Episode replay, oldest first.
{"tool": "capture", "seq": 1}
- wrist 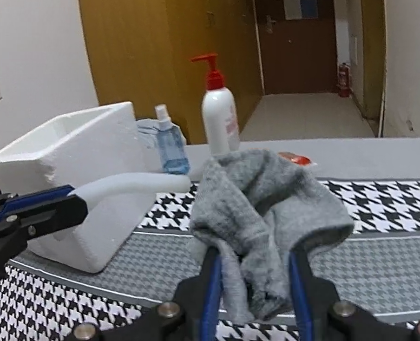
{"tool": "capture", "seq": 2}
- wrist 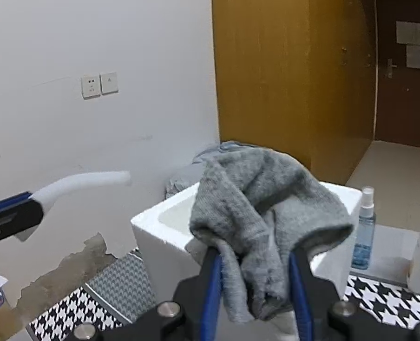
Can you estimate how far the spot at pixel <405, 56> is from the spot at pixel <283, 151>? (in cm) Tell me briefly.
It comes to 270.3 centimeters.
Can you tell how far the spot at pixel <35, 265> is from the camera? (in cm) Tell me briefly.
Its depth is about 95.6 centimeters.
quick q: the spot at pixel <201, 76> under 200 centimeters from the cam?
yes
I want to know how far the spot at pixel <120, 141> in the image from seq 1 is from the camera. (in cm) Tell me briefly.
It's about 36.3 centimeters away.
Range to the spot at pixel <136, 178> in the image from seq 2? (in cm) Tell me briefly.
131.9 centimeters or so.
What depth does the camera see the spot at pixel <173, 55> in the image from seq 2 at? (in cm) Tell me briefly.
It's 135.8 centimeters away.
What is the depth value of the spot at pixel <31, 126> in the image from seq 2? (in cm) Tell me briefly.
Estimated at 89.5 centimeters.
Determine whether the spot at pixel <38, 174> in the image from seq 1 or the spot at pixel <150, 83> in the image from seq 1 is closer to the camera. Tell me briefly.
That would be the spot at pixel <38, 174> in the image from seq 1.
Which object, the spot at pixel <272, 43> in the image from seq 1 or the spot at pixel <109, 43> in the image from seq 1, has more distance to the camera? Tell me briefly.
Looks like the spot at pixel <272, 43> in the image from seq 1.
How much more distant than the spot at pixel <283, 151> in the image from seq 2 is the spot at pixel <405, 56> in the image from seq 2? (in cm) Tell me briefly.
About 122.5 centimeters.
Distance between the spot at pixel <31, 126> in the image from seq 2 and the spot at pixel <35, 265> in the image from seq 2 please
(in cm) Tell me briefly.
~54.1 centimeters
